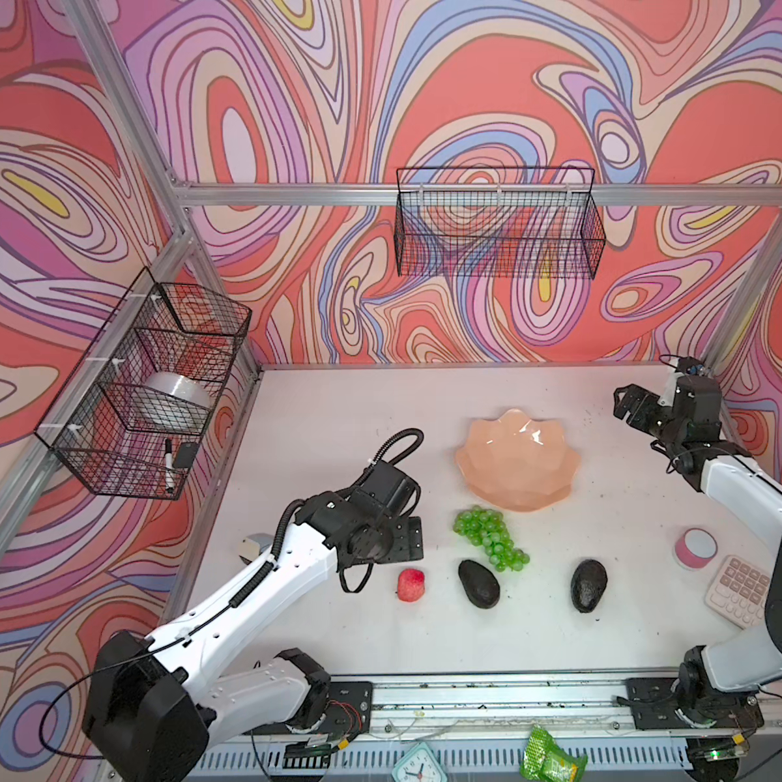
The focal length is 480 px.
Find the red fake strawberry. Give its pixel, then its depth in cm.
(409, 588), 82.5 cm
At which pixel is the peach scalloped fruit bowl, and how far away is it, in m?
(520, 463), 1.033 m
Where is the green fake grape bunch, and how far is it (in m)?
(487, 528), 0.900 m
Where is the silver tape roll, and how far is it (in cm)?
(177, 399), 71.0 cm
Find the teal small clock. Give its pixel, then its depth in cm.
(420, 763), 68.5 cm
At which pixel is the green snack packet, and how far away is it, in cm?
(543, 760), 70.1 cm
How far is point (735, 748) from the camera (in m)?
0.720
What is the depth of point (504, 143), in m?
0.884
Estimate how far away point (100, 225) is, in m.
0.748
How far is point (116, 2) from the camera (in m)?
0.705
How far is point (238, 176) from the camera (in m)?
0.904
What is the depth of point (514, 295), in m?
1.130
